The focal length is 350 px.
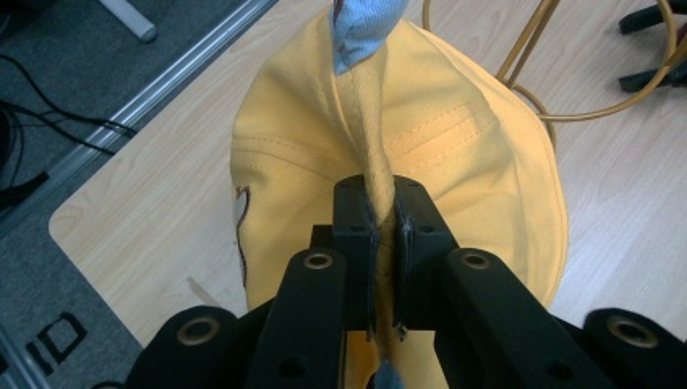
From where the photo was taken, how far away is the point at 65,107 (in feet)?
4.02

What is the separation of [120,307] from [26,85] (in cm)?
137.3

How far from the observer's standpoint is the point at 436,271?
3.05 inches

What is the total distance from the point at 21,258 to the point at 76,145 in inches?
15.25

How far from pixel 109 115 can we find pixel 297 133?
1340mm

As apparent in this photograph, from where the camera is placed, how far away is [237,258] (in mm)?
391

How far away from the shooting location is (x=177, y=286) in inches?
15.25

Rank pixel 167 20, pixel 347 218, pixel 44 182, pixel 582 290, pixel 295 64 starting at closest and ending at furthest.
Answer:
pixel 347 218
pixel 295 64
pixel 582 290
pixel 44 182
pixel 167 20

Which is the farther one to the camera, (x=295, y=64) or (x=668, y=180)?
(x=668, y=180)

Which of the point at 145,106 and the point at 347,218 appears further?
the point at 145,106

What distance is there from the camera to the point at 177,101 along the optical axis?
458 millimetres

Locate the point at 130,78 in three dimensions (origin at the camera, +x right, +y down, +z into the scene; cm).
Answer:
(-75.5, -41.2, 123.6)

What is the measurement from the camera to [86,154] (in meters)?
1.15

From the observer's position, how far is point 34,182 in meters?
1.12

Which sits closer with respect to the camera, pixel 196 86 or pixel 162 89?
pixel 196 86

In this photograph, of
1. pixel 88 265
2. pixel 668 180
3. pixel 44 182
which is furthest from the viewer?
pixel 44 182

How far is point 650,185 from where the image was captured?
1.217 ft

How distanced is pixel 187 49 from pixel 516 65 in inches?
46.52

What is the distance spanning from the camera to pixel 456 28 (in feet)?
1.48

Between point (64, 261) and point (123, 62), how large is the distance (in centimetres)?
71.3

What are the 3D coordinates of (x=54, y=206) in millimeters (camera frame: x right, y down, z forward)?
(-919, 37, 1108)

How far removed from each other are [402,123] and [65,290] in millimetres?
1260

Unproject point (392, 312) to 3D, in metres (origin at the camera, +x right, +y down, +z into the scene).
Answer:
(0.013, 0.030, 0.091)
